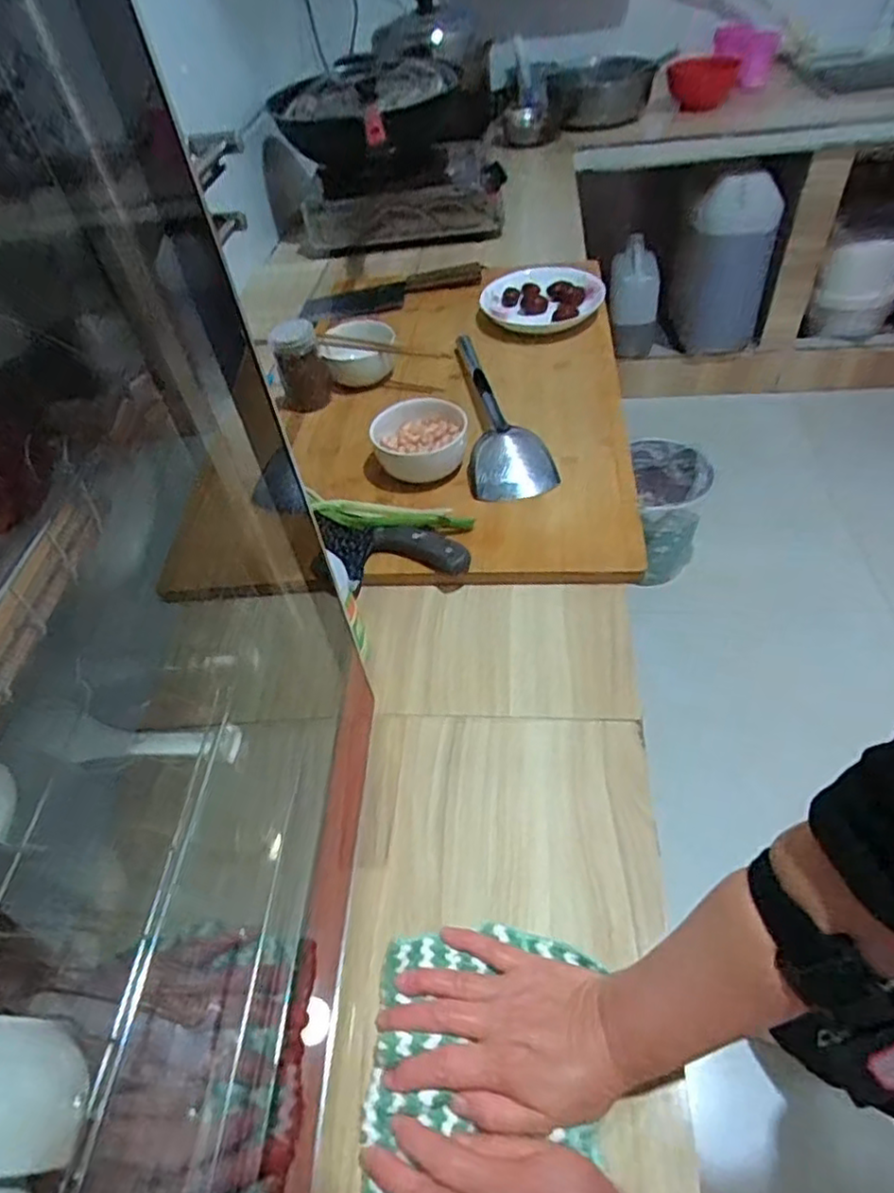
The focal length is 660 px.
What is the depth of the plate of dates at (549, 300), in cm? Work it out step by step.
Endpoints: (478, 300), (605, 300)
Actual size ~ 18.1 cm
Size in pixels = 605 - 478 = 127 px
Depth = focal length * actual size / size in pixels = 660 * 18.1 / 127 = 94.1 cm
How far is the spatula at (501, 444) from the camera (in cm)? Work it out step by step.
Endpoints: (465, 335), (483, 502)
Actual size ~ 20.4 cm
Size in pixels = sqrt((483 - 465)**2 + (502 - 335)**2) = 168 px
Depth = focal length * actual size / size in pixels = 660 * 20.4 / 168 = 80.1 cm
